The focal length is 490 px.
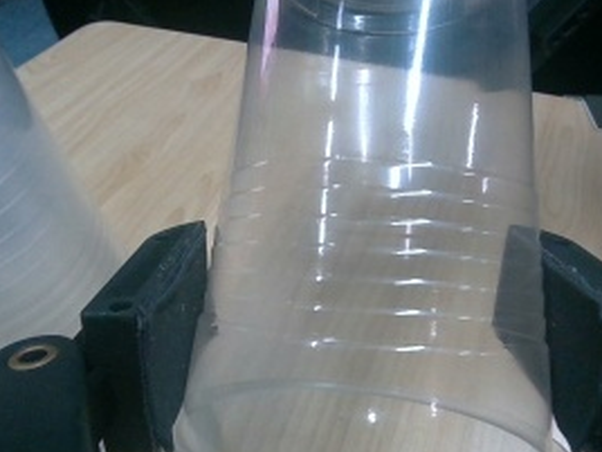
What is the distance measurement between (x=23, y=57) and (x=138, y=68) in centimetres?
162.6

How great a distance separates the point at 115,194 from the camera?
1.091 ft

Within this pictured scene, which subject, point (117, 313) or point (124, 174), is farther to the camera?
point (124, 174)

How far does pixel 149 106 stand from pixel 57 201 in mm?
318

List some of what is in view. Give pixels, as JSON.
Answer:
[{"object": "clear plastic cup", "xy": [385, 176]}]

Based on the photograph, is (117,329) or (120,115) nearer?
(117,329)

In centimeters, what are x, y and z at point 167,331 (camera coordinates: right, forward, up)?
(-2.2, 7.9, -1.7)

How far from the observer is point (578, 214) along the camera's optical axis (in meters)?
0.302

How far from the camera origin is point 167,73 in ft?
1.469

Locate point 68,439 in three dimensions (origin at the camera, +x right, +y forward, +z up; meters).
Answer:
(-0.026, 0.054, -0.024)

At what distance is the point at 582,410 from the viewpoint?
0.075 meters

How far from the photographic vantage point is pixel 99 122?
1.299ft

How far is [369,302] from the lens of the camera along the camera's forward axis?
79 millimetres

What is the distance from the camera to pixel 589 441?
0.242 ft

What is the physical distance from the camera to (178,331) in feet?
0.277

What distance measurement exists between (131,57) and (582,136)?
1.305 ft

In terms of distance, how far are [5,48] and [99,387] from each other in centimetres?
216.4

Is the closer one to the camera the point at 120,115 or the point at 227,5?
the point at 120,115
